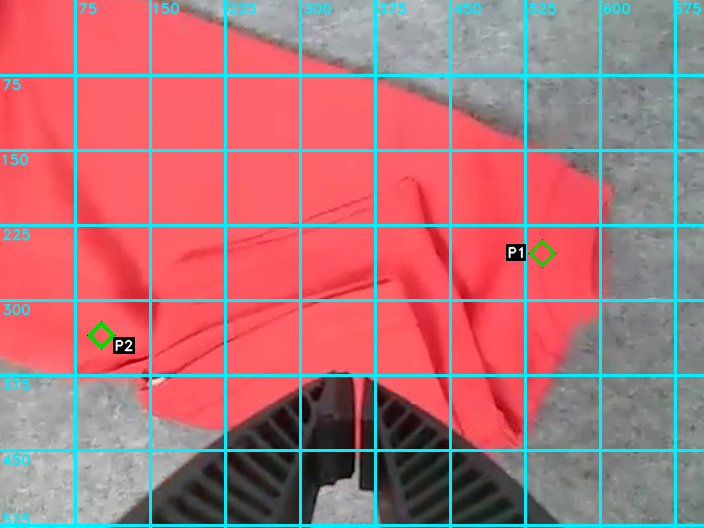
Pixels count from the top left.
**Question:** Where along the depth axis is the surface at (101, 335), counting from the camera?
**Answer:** 27.0 cm

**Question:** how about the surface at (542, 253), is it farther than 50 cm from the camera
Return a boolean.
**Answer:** false

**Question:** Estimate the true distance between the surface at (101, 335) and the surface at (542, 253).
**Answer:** 16.6 cm

